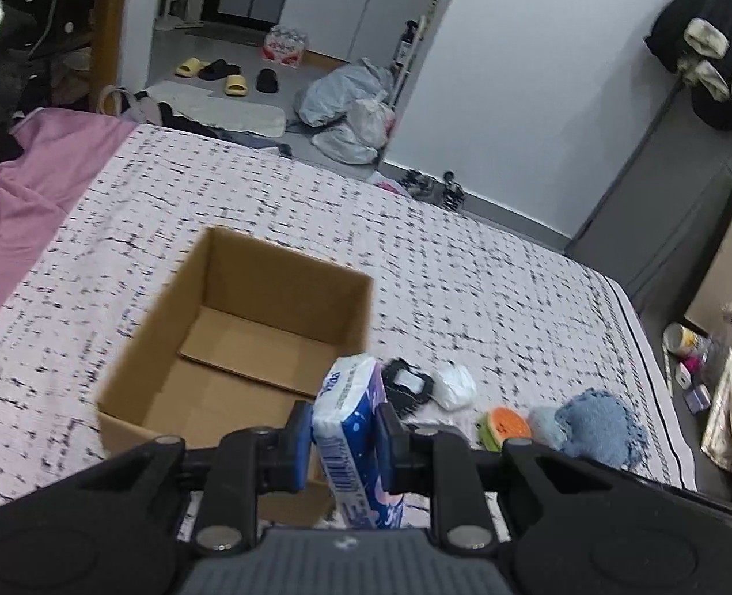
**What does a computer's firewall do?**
Filters network traffic

**The spot at pixel x=353, y=433 nearer to the lens than the spot at x=598, y=12?**
Yes.

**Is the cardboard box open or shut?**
Open

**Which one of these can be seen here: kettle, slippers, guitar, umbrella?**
Slippers

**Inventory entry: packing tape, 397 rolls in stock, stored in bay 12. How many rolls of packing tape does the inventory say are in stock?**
The inventory lists 397 rolls of packing tape in stock.

**Check which of the spot at x=247, y=425 and the spot at x=38, y=218 is farther from the camera.**
The spot at x=38, y=218.

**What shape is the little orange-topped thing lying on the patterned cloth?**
Round, like a disc

